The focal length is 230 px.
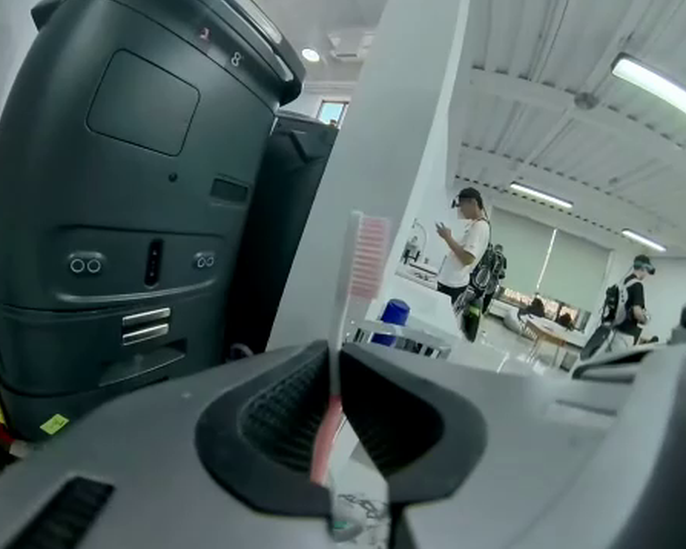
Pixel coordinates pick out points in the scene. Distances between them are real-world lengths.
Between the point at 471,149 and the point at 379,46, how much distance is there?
373.0cm

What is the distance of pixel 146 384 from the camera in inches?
15.79

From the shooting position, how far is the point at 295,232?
2.432 ft

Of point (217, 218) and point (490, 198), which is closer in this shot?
point (217, 218)

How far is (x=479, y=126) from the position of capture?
2.507 meters

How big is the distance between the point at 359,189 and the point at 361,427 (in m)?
0.522

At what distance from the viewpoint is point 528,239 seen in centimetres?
464.1

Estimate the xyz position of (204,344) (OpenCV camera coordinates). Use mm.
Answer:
(-349, 192, 543)

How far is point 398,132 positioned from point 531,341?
18.174 feet

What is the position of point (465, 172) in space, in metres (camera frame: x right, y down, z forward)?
(2.679, -2.086, 4.351)

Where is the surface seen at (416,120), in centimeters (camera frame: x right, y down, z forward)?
(18.3, -35.9, 46.2)

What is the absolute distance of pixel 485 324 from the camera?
4.480m

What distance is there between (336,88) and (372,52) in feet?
20.712

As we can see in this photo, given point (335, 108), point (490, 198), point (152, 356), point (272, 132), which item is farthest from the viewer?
point (335, 108)

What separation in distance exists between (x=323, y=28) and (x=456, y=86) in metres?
4.158

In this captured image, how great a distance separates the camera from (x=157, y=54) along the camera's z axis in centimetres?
17.3

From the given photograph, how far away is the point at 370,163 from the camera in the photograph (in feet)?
1.712

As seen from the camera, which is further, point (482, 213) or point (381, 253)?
point (482, 213)

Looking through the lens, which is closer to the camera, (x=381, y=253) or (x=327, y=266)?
(x=381, y=253)

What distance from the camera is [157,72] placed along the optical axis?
0.191 metres

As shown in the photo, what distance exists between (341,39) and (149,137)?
19.858ft

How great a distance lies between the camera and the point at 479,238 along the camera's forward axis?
1.638m

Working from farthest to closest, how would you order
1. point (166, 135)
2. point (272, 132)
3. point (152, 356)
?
1. point (272, 132)
2. point (152, 356)
3. point (166, 135)
